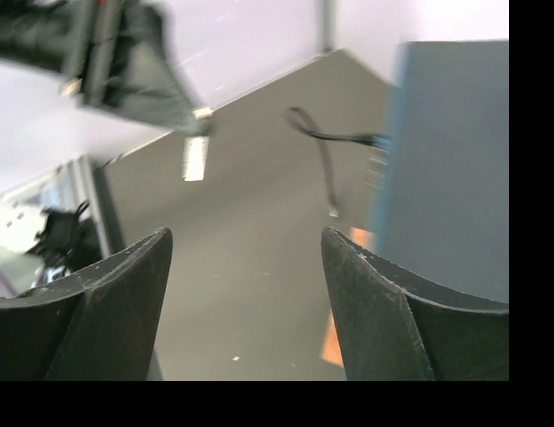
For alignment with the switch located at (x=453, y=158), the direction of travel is right.
